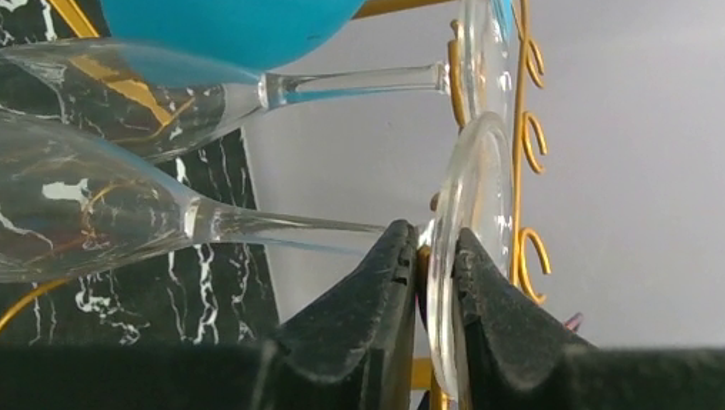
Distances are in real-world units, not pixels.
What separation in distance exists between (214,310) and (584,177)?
38.5 cm

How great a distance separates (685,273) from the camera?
583 mm

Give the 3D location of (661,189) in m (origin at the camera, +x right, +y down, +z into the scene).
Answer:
(0.294, -0.015, 0.575)

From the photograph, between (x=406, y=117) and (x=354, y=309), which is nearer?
(x=354, y=309)

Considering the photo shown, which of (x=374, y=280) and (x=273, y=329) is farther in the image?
(x=273, y=329)

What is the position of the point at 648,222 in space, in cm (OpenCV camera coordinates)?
(28.5, 1.8, 58.7)

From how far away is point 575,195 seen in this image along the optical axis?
0.611 meters

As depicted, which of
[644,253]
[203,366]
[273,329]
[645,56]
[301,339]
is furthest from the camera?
[273,329]

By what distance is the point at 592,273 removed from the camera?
0.623 meters

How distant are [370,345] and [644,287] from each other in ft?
1.973

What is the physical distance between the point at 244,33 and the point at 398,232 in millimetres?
172

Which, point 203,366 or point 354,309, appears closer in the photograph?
point 203,366

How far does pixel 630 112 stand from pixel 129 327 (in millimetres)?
482

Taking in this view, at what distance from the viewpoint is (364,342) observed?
8.1cm

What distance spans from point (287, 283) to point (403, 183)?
18.3cm

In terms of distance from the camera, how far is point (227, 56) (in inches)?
11.08

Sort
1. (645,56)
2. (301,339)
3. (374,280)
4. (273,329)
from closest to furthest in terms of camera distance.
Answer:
(301,339)
(374,280)
(645,56)
(273,329)

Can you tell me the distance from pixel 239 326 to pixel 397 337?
0.588 meters

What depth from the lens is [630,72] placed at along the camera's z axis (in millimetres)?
563

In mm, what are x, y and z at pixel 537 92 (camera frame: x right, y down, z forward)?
(177, -114, 602)

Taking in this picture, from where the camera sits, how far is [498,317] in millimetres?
88

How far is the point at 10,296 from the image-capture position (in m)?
0.428

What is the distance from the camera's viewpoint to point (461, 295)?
0.100 m
